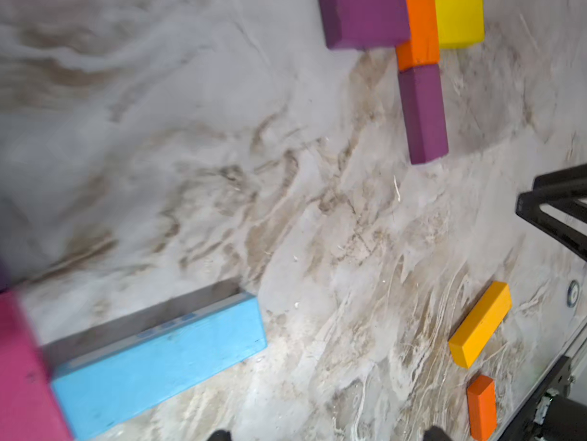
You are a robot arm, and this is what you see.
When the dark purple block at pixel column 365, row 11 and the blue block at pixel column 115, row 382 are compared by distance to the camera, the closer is the blue block.
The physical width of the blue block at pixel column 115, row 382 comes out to 3.0 centimetres.
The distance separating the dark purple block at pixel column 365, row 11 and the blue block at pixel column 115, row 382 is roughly 21.8 centimetres.
